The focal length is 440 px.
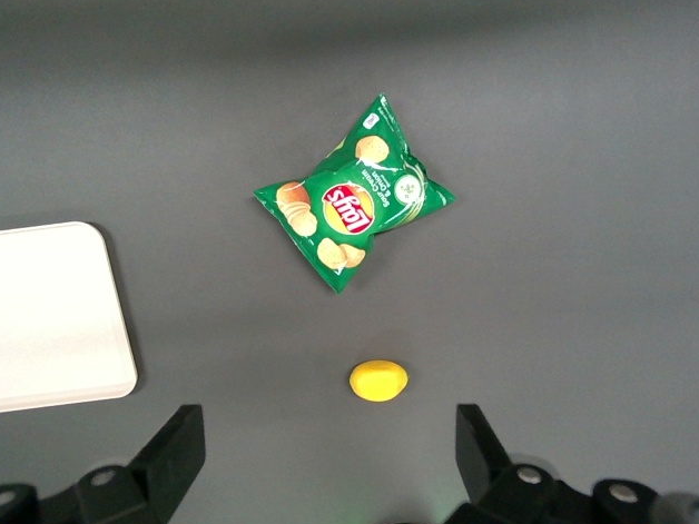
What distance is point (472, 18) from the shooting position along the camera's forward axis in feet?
1.652

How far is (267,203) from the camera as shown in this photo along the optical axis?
1.694ft

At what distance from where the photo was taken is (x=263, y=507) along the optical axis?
0.665 m

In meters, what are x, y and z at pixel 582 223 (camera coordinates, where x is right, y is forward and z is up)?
(0.295, 0.559, 0.049)

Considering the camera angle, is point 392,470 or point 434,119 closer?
point 434,119

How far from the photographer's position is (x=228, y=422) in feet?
2.061

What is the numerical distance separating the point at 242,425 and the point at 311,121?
0.426 metres

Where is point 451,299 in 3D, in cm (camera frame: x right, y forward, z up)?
(13.4, 58.1, -5.0)

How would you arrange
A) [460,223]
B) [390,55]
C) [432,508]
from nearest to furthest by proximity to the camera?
[390,55]
[460,223]
[432,508]

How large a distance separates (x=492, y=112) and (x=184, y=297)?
0.453m

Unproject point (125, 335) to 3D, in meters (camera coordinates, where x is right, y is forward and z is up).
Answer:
(-0.300, 0.597, -0.098)

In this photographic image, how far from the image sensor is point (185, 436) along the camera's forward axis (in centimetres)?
13.0

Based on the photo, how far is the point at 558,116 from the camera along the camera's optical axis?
52.9 cm

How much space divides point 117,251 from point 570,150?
0.580 meters

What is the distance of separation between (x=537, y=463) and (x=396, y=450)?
0.217 m

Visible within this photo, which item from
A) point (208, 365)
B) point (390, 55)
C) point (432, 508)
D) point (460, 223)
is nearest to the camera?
point (390, 55)

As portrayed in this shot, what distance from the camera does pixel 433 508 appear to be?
0.680 metres

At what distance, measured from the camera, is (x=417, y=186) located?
1.691 ft

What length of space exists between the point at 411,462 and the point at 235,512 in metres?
0.275

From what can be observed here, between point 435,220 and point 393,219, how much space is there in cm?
6.5

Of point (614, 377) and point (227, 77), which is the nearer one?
point (227, 77)

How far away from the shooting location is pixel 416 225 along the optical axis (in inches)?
21.94

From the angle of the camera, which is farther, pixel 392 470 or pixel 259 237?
pixel 392 470
